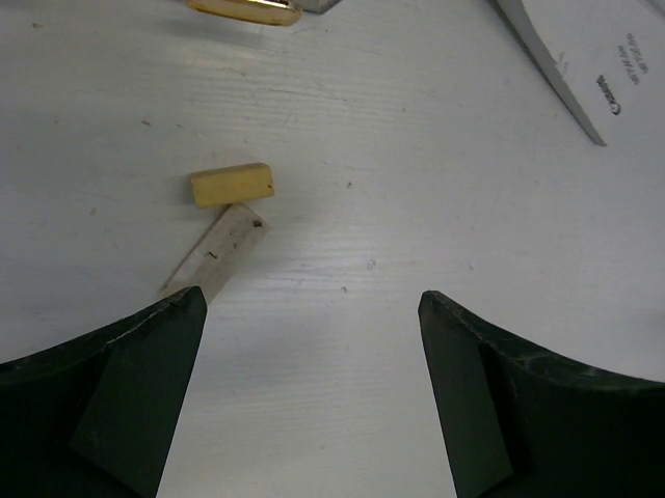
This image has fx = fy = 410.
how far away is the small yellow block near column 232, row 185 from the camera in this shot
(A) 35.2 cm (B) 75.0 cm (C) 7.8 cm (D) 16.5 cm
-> D
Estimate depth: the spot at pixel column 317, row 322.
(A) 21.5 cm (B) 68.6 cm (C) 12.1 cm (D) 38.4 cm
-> A
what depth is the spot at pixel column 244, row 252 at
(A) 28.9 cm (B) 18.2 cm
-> B
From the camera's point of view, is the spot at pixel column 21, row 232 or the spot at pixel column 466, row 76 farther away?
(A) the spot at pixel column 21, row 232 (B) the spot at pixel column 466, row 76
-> B
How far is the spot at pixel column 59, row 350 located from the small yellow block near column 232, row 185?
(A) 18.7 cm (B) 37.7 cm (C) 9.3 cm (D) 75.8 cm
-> C
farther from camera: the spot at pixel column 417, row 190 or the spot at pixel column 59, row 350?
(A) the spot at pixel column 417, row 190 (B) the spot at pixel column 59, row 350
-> A
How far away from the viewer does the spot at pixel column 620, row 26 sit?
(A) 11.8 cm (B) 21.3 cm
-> B
